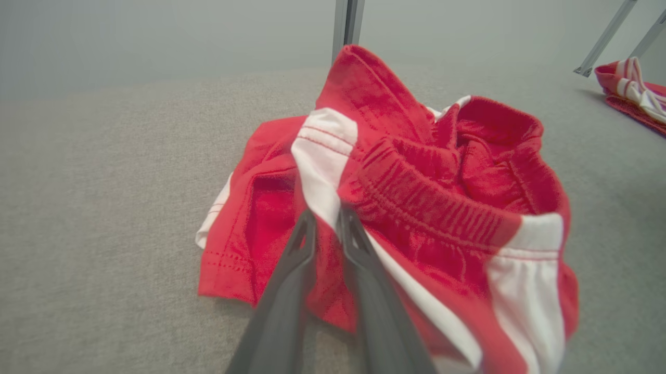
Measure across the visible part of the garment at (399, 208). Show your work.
Actual size: about 16.0 cm
Edges: (242, 158), (563, 262)
Size in the image = sqrt((563 - 242)^2 + (262 - 158)^2) = 337 px
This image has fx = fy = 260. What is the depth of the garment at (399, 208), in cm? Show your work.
Distance from the camera = focal length * actual size / size in the image = 260 * 16.0 / 337 = 12.3 cm
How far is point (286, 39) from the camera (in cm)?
54.4
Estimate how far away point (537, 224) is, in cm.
8.7
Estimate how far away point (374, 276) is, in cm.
7.2
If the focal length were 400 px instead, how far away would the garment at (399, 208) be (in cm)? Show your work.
Distance from the camera = focal length * actual size / size in the image = 400 * 16.0 / 337 = 19.0 cm
